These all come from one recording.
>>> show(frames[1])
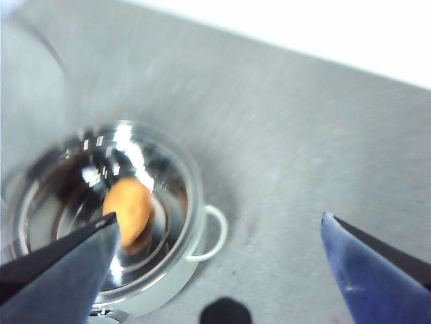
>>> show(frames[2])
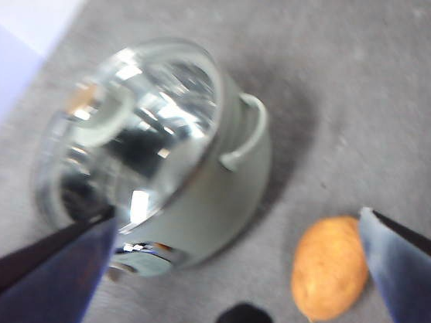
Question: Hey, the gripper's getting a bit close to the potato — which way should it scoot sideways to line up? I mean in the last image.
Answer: right

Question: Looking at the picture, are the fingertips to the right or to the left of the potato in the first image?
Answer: right

